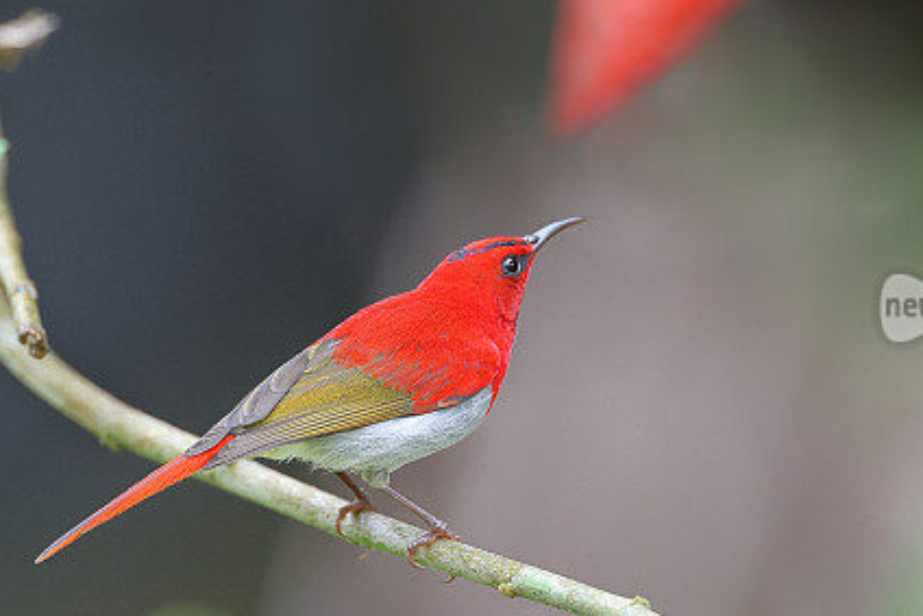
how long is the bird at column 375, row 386 11.8 cm
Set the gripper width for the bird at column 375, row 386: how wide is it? 4.5 cm
